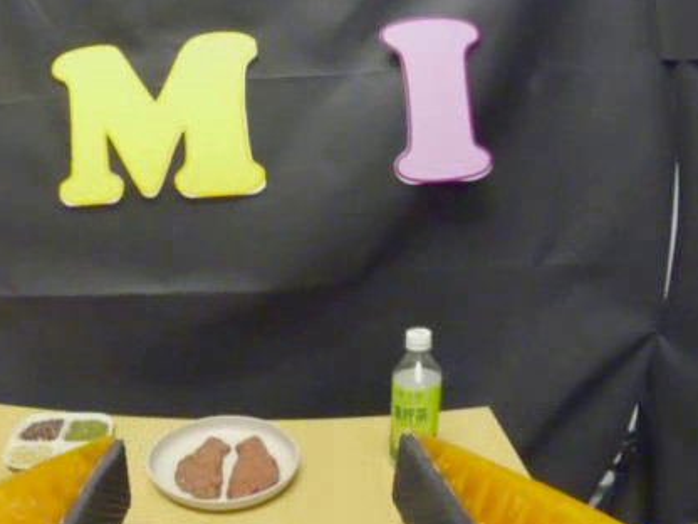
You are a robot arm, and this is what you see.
Q: Find the real distance, not the image one, between the spot at pixel column 564, row 178 and the spot at pixel column 665, row 249. Give it in cm. Tell me briefly.
A: Best guess: 27.0 centimetres.
Q: Need depth of the spot at pixel column 564, row 178 from the camera. Give it in cm. Tell me briefly.
A: Looks like 88.1 centimetres.
Q: Find out if the spot at pixel column 479, row 252 is farther than 140 centimetres from the camera
Yes or no?
A: No
Q: How far does the camera sit from the spot at pixel column 410, row 234? Give it in cm. Tell me briefly.
A: Roughly 89.0 centimetres.
